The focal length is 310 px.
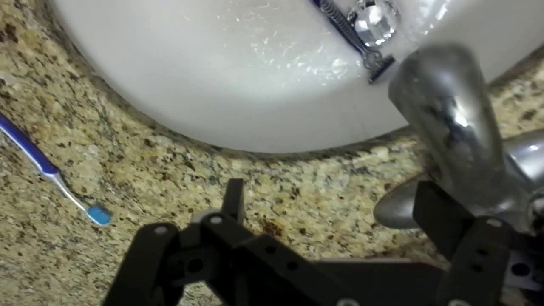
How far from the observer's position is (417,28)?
222 millimetres

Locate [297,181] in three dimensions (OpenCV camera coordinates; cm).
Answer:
(2.3, 2.4, 27.5)

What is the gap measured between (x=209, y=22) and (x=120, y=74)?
0.09m

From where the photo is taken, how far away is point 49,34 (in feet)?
0.75

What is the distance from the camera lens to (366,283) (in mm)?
87

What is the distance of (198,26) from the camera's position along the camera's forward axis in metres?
0.24

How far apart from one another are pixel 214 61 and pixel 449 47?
0.562 ft

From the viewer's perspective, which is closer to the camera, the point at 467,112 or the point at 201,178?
the point at 467,112

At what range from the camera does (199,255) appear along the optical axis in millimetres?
112

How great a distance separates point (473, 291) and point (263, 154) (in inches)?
8.54

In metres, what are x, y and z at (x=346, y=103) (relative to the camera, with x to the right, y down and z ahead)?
(0.063, -0.044, 0.264)

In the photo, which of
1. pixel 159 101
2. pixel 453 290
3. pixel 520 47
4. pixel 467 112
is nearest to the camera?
pixel 453 290

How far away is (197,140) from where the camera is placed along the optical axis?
285mm

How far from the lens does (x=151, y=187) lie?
0.30m

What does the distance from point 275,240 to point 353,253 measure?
24.6 cm

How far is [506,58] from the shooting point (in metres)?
0.22

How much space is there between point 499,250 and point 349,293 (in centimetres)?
5.3

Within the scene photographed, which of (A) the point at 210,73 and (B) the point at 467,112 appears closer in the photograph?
(B) the point at 467,112

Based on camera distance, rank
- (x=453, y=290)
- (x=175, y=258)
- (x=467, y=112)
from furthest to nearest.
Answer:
(x=467, y=112)
(x=175, y=258)
(x=453, y=290)

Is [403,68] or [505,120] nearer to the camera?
[403,68]

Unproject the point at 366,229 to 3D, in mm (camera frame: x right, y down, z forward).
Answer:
(90, 71, 296)

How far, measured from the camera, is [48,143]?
284 mm

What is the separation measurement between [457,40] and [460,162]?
0.11 metres
